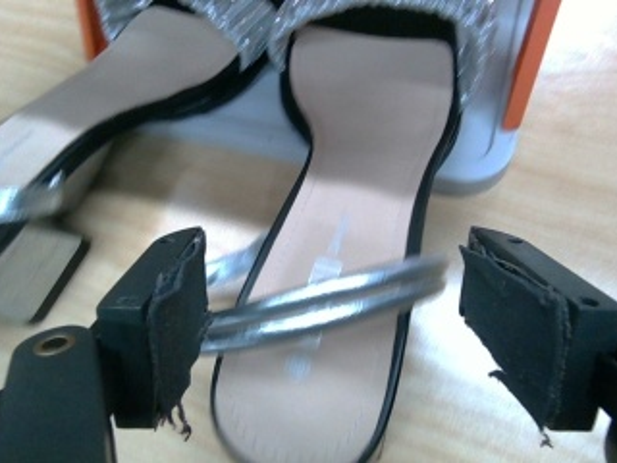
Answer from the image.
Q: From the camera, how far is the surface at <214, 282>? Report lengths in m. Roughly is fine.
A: 0.19
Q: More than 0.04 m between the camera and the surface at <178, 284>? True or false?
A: True.
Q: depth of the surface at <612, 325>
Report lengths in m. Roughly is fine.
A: 0.07
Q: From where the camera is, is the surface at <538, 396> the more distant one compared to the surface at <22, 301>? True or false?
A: False.
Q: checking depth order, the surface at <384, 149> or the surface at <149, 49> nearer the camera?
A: surface at <384, 149>
